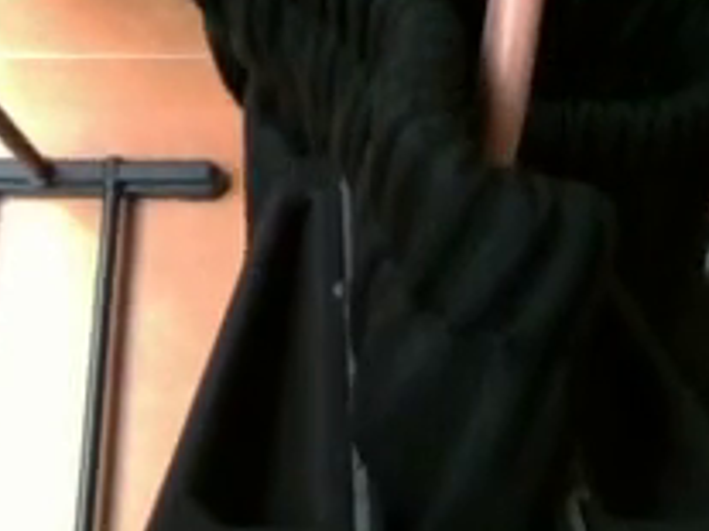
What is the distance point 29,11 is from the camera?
1.358 meters

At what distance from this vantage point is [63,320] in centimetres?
123.6

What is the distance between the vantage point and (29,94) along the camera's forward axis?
4.350ft

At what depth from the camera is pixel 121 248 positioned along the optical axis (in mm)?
1257

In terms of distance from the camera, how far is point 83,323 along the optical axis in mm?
1233

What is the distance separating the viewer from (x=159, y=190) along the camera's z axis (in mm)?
1266
